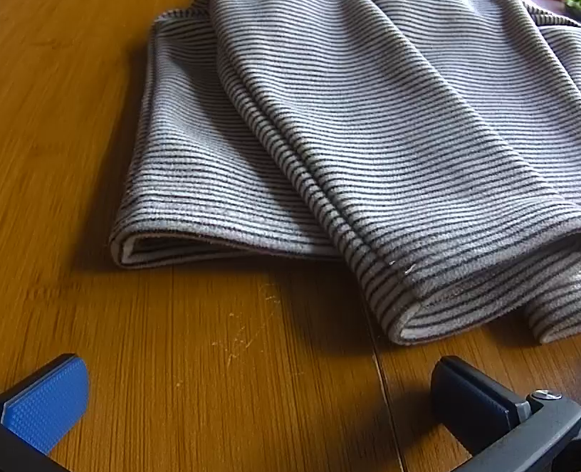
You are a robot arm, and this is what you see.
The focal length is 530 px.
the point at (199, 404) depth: 15.2cm.
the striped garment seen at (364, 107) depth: 25.2cm.
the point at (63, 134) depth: 25.4cm.
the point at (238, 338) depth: 17.1cm.
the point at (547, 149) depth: 24.1cm.
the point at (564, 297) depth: 16.8cm.
